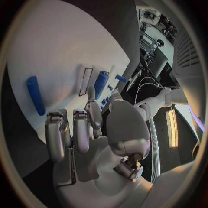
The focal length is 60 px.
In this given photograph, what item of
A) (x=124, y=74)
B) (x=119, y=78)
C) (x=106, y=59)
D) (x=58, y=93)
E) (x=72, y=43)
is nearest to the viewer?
(x=72, y=43)

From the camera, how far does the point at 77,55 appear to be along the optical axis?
7.6 centimetres

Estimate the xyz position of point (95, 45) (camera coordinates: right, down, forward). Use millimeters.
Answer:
(-14, -85, 86)

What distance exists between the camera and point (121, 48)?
144mm

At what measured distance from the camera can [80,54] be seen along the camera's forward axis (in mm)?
78

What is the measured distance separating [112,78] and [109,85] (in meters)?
0.03

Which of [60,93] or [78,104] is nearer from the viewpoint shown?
[60,93]

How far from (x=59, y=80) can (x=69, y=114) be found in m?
0.10

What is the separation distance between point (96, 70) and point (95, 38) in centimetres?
5.1

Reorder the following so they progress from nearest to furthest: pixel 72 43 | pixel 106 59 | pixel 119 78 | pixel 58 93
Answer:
pixel 72 43 → pixel 58 93 → pixel 106 59 → pixel 119 78

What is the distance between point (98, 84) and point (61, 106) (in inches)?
3.74

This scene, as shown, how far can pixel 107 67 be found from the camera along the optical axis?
0.16 meters

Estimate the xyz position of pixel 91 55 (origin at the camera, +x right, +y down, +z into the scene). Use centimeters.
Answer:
(-2.2, -7.3, 9.6)

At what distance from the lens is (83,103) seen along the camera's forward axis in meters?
0.18

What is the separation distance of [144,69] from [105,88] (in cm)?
67.4

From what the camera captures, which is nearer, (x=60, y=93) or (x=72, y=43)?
(x=72, y=43)

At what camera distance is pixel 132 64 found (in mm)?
356

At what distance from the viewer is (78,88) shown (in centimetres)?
11.8

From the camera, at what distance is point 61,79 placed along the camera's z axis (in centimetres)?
7.9

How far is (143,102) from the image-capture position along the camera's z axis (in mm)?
332

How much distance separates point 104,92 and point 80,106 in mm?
120

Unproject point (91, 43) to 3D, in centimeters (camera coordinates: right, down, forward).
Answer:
(-1.9, -8.3, 7.8)

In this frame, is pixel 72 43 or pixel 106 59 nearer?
pixel 72 43
